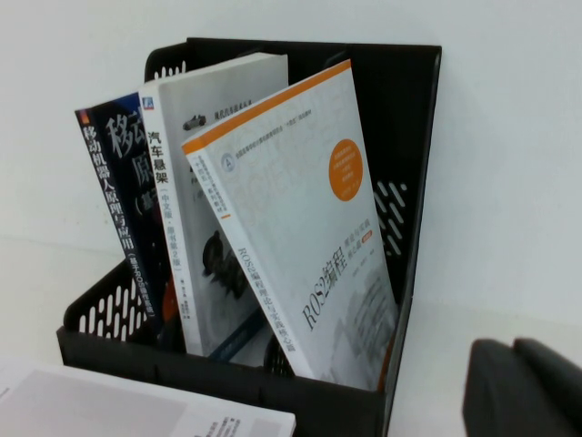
Q: From the camera, how far is the point at [322, 200]?
A: It's roughly 0.427 metres from the lens.
Q: In the actual world, the point at [423, 141] is how far from the stand at [409, 164]?
A: Looks like 0.026 metres.
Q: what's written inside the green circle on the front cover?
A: the circle on that cover is orange, not green.
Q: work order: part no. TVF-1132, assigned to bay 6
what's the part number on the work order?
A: TVF-1132
Q: In this image, is the stand at [409, 164] over 1 metre away from the camera? True or false?
A: false
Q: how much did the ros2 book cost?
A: i can't tell what it cost from the photo.
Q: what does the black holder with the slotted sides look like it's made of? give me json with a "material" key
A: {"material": "plastic or metal"}
